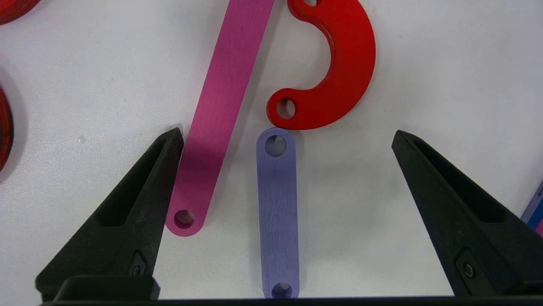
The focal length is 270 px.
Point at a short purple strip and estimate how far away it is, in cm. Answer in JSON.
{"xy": [278, 212], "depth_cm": 12.9}
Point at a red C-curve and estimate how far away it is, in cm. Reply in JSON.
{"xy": [339, 72], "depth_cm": 12.5}
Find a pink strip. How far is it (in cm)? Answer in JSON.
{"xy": [221, 106], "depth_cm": 12.0}
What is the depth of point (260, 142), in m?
0.125
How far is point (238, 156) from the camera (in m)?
0.130
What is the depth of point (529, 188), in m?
0.150
